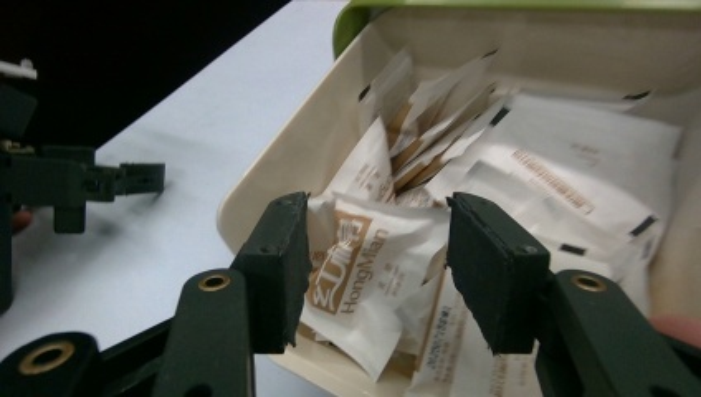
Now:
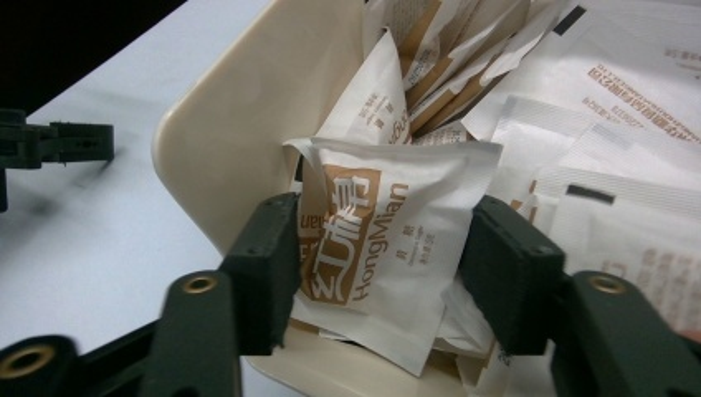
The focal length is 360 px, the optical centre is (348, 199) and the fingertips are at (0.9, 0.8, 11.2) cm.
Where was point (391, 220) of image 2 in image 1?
[375, 255]
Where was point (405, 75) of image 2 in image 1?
[392, 146]
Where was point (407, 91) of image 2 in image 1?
[394, 158]
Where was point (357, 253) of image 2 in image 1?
[347, 275]
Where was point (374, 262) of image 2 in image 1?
[361, 286]
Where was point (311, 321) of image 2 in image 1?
[312, 325]
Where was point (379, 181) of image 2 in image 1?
[369, 226]
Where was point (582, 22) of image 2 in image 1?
[507, 118]
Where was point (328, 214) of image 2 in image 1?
[332, 245]
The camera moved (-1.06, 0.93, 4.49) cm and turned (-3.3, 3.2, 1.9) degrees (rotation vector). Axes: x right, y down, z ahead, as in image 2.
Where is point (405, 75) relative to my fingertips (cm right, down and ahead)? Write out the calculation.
Match in image 1: (392, 146)
Lens distortion: small
With the camera's turn undone = (392, 146) rotated by (3.3, -3.2, -1.9) degrees = (370, 124)
Parallax in y = 124 - 75 = 49 px
Pixels from centre = 124 - 199 = -75 px
Depth = (focal length × move down - pixels from centre × move ahead) / parallax = (360 × 0.93 - (-75) × 4.49) / 49 = (334.8 - (-336.75)) / 49 = 671.55 / 49 = 13.7 cm
Right of the camera = (x - centre x) × depth / focal length = (405 - 348) × 13.7 / 360 = 2.2 cm
Down from the camera = (y - centre y) × depth / focal length = (75 - 199) × 13.7 / 360 = -4.7 cm
From the fingertips = (right, down, depth) - fingertips = (2.2, -4.7, 13.7) - (0.9, 0.8, 11.2) = (1.3, -5.5, 2.5) cm
If I closed now, would that point be between the fingertips? no
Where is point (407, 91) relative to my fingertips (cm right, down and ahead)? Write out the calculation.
Match in image 1: (394, 158)
Lens distortion: small
With the camera's turn undone = (394, 158) rotated by (3.3, -3.2, -1.9) degrees = (372, 136)
Parallax in y = 136 - 91 = 45 px
Pixels from centre = 136 - 199 = -63 px
Depth = (focal length × move down - pixels from centre × move ahead) / parallax = (360 × 0.93 - (-63) × 4.49) / 45 = (334.8 - (-282.87)) / 45 = 617.67 / 45 = 13.7 cm
Right of the camera = (x - centre x) × depth / focal length = (407 - 348) × 13.7 / 360 = 2.2 cm
Down from the camera = (y - centre y) × depth / focal length = (91 - 199) × 13.7 / 360 = -4.1 cm
From the fingertips = (right, down, depth) - fingertips = (2.2, -4.1, 13.7) - (0.9, 0.8, 11.2) = (1.3, -4.9, 2.5) cm
If I closed now, would that point be between the fingertips? no
